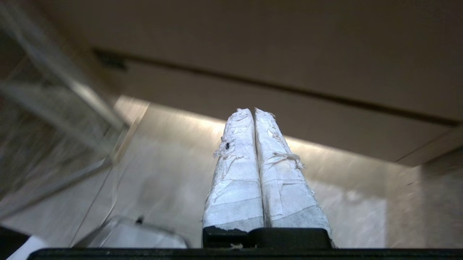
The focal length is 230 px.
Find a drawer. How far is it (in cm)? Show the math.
Location: (289, 119)
Opposite edges: (122, 81), (423, 144)
Apparent size = √((423 − 122)² + (144 − 81)²) = 308 px
Physical size ≈ 97.0 cm
Depth = focal length × physical size / apparent size = 230 × 97.0 / 308 = 72.4 cm
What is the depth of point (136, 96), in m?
0.930
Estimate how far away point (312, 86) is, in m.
0.565
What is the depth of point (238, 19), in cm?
45.7
